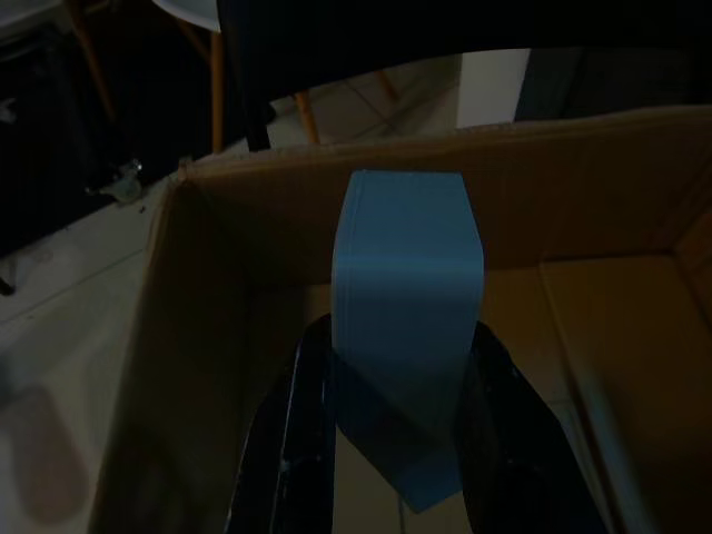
[request] distance from the point at column 426, row 197 to the blue card @ column 405, row 324?
[reply] 26 millimetres
[request] How far does the blue card @ column 405, row 324 lie from the point of view of this shot?
[reply] 77 millimetres
[request] How much more remote from the camera is the point at column 77, row 395 than the point at column 131, row 357?
[reply] 624 millimetres
[request] Now determine: the point at column 406, row 446 or the point at column 414, row 159, which is farther from the camera?
[reply] the point at column 414, row 159
[request] In the actual world, the point at column 197, row 220 is how far from the point at column 406, row 446?
[reply] 281 millimetres
[request] Check whether the point at column 555, row 142 lies at a greater depth than the point at column 426, row 197.
[reply] yes
[request] Distance of the point at column 197, row 220 from the lens?
[reply] 336 millimetres
